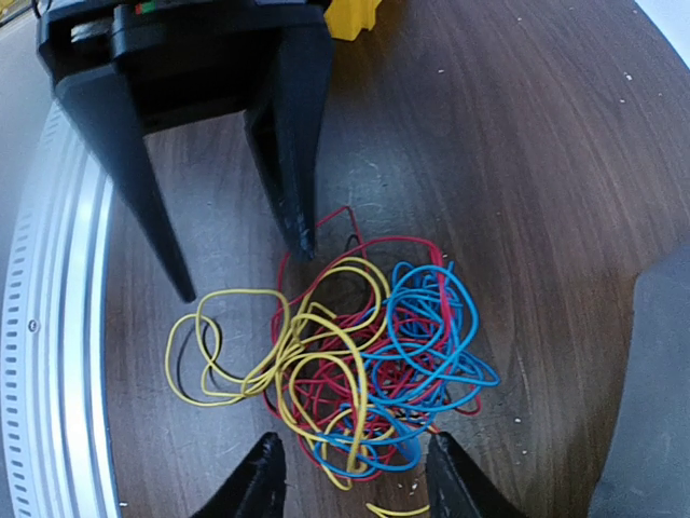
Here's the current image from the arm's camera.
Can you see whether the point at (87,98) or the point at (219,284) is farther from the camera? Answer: point at (219,284)
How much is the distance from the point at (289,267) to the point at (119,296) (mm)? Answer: 130
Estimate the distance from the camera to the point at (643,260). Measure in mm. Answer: 227
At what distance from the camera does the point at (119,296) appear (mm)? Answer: 228
